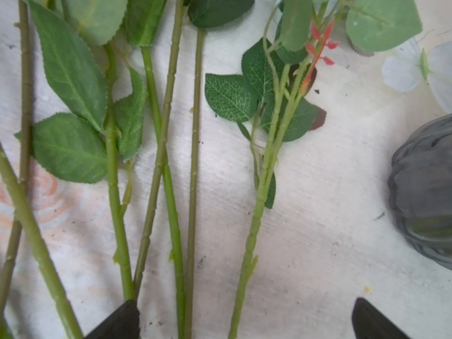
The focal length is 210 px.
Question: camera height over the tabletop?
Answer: 138 mm

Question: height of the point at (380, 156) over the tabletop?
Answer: 0 mm

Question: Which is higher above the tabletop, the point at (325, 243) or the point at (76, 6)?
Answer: The point at (76, 6)

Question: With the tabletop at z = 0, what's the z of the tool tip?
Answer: 38 mm

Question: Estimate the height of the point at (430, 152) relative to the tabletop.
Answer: 42 mm

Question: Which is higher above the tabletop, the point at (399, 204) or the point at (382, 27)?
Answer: The point at (382, 27)

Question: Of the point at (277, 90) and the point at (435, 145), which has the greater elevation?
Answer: The point at (435, 145)

